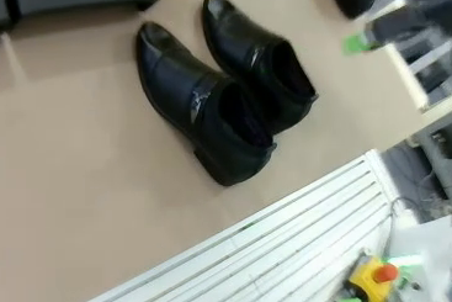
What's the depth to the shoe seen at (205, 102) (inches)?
Looks like 22.2 in.
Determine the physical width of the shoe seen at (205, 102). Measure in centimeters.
Best guess: 9.9 cm.
